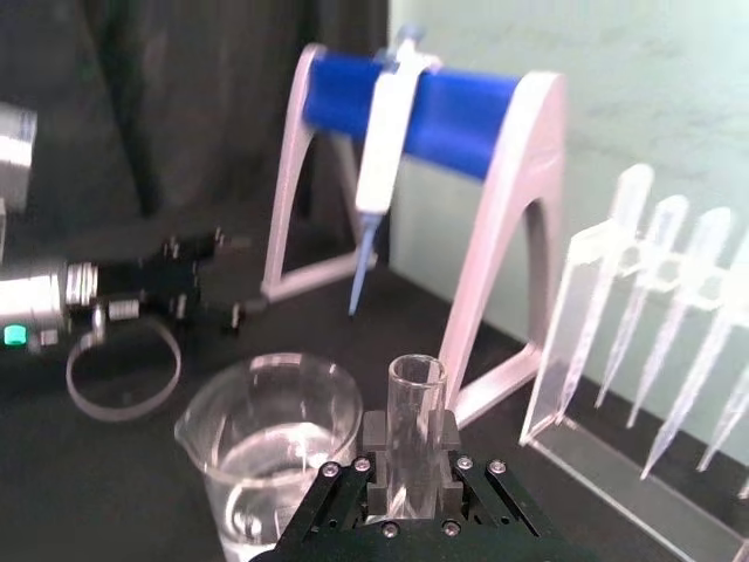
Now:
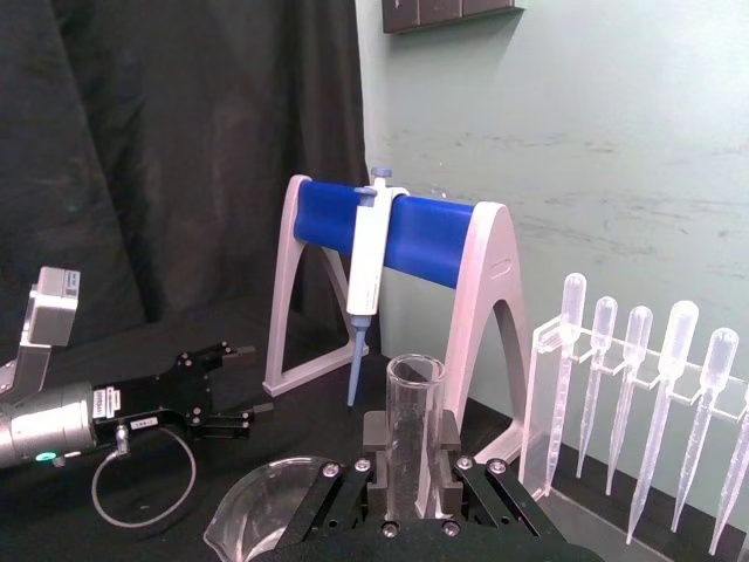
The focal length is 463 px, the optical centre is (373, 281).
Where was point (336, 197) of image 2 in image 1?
[353, 73]
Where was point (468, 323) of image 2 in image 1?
[497, 222]
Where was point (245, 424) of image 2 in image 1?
[234, 321]
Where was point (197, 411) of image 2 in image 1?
[182, 298]
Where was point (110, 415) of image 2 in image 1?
[85, 294]
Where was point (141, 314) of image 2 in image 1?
[136, 206]
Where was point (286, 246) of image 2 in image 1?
[292, 135]
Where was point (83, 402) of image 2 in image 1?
[54, 276]
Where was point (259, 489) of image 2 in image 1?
[240, 390]
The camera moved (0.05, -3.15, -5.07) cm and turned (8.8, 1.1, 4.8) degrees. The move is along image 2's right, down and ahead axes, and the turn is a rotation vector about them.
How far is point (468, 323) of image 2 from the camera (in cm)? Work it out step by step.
Match in image 1: (497, 222)
Lens distortion: small
With the camera's turn undone = (497, 222) rotated by (-8.8, -1.1, -4.8) degrees = (484, 284)
Parallax in y = 284 - 323 = -39 px
Pixels from centre = 284 - 281 = 3 px
Depth = (focal length * move down - pixels from centre * move ahead) / parallax = (463 * (-3.15) - 3 * (-5.07)) / (-39) = (-1458.45 - (-15.21)) / (-39) = -1443.24 / (-39) = 37.0 cm
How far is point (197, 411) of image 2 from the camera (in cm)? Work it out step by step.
Match in image 1: (182, 298)
Lens distortion: small
With the camera's turn undone = (182, 298) rotated by (-8.8, -1.1, -4.8) degrees = (173, 387)
Parallax in x = 173 - 197 = -24 px
Pixels from centre = 173 - 373 = -200 px
Depth = (focal length * move right - pixels from centre * move ahead) / parallax = (463 * 0.05 - (-200) * (-5.07)) / (-24) = (23.15 - 1014) / (-24) = -990.85 / (-24) = 41.3 cm
